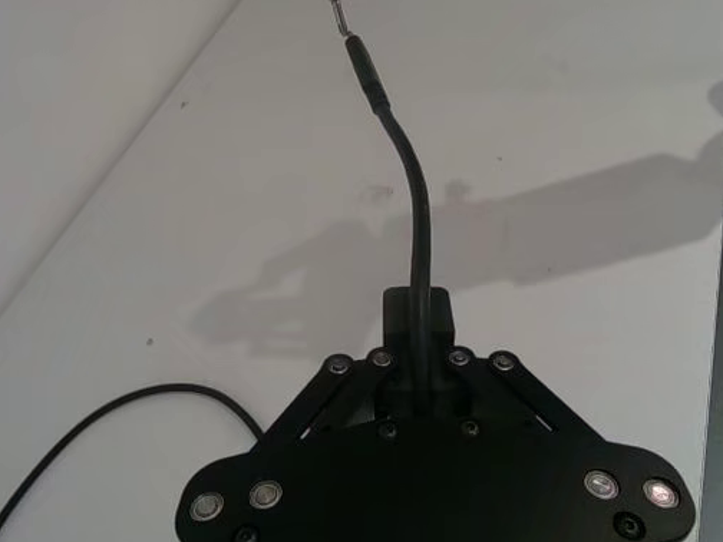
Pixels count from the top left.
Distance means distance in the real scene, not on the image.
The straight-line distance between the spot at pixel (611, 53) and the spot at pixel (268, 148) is 0.27 meters.
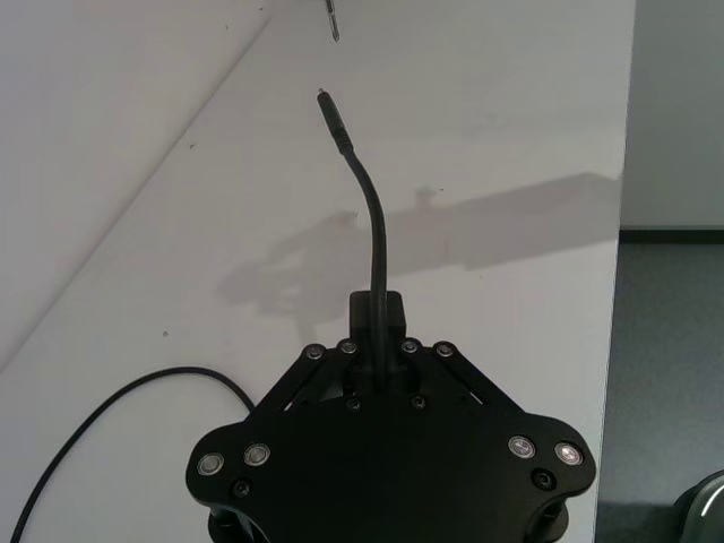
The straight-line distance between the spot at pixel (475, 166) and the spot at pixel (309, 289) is 0.17 meters.
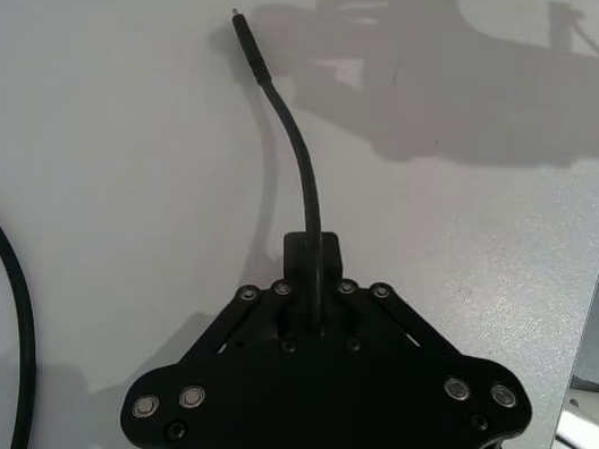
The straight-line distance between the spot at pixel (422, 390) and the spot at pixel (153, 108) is 0.16 meters.
